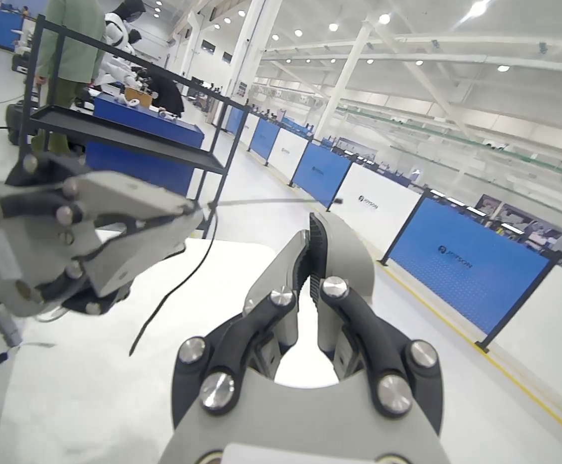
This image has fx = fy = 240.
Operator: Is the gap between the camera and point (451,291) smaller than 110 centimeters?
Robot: nope
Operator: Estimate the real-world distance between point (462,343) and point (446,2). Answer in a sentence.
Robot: Point (446,2) lies at a distance from point (462,343) of about 549 centimeters.
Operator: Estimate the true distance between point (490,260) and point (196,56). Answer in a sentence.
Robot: Taking depth into account, point (490,260) and point (196,56) are 815 centimeters apart.
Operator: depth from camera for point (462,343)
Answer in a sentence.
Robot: Looking through the camera, point (462,343) is about 226 centimeters away.
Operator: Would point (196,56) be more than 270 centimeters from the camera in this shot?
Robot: yep
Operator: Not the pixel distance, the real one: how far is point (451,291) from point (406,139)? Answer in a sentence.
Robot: Measured in 3D, the distance from point (451,291) to point (406,139) is 431 centimeters.
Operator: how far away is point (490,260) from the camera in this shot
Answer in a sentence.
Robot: The z-distance from the camera to point (490,260) is 226 centimeters.
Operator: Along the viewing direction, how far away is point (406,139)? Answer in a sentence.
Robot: The estimated depth of point (406,139) from the camera is 550 centimeters.
